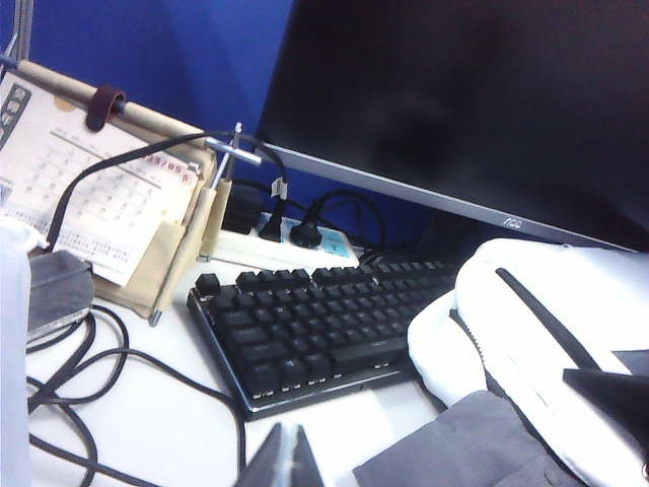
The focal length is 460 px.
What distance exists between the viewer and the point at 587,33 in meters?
0.438

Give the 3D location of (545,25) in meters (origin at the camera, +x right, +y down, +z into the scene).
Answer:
(0.195, -0.201, 0.425)

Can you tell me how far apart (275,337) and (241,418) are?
0.066 m

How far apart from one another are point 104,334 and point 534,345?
1.100 ft

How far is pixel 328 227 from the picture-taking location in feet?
1.966

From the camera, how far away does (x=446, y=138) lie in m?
0.463

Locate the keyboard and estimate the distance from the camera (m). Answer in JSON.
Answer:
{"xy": [314, 320], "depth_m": 0.396}

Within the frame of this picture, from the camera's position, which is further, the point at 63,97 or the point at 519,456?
the point at 63,97

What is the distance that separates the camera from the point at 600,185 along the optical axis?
52.8 cm

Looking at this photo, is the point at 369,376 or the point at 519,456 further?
the point at 369,376

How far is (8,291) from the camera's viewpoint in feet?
0.886

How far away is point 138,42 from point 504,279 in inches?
17.92

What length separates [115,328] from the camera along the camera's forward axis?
359 millimetres

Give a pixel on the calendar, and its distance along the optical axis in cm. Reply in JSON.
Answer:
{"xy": [101, 192], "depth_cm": 37.2}

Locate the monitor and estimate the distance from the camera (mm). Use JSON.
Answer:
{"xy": [455, 91], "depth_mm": 441}

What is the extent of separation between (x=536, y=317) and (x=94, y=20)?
52.6 cm

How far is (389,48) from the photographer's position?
0.409 m

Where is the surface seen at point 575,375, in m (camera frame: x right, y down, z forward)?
(0.181, 0.098, 0.345)

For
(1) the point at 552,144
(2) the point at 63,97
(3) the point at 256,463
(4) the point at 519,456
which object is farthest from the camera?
(1) the point at 552,144

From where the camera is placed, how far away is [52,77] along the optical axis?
1.229 feet
